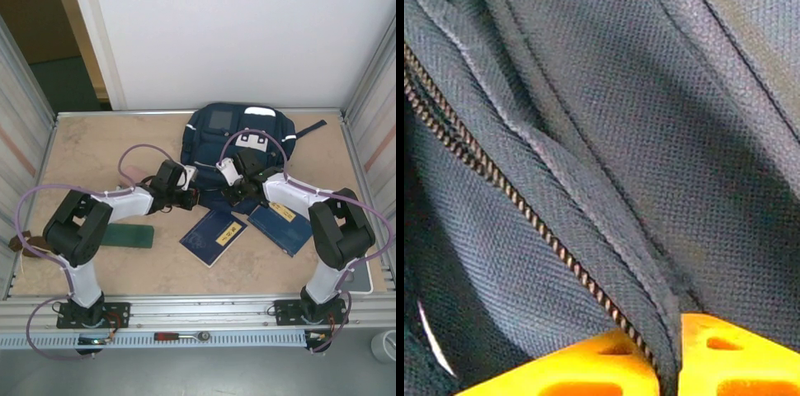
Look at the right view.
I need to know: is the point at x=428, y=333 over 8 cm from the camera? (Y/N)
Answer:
Y
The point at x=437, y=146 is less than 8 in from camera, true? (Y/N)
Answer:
Y
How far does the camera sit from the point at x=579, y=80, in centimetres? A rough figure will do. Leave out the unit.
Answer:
11
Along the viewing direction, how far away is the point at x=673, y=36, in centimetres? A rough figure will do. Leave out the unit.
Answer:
11
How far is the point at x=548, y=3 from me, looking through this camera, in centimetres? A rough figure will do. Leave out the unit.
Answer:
11
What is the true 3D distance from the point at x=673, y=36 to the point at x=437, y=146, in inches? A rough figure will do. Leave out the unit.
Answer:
2
